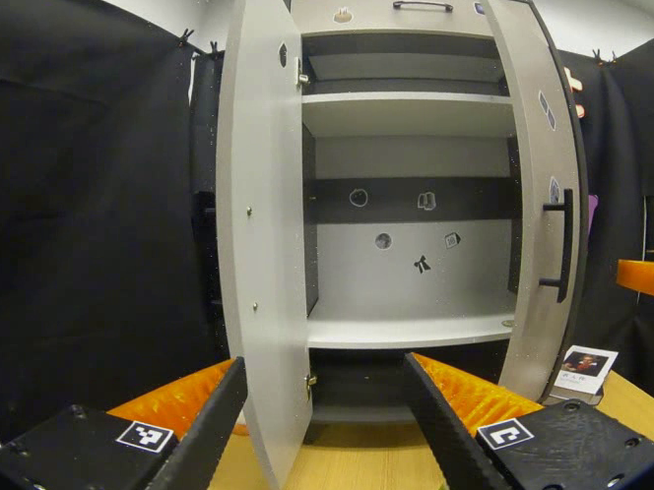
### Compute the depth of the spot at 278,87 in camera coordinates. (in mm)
It's roughly 335 mm from the lens.

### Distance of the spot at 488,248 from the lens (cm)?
Its depth is about 71.3 cm.

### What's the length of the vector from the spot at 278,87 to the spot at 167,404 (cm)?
Roughly 37.1 cm.

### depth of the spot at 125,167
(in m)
Around 0.784 m.

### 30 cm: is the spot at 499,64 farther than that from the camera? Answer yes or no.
Yes.

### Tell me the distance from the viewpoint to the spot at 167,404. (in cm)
9.6 cm, roughly.

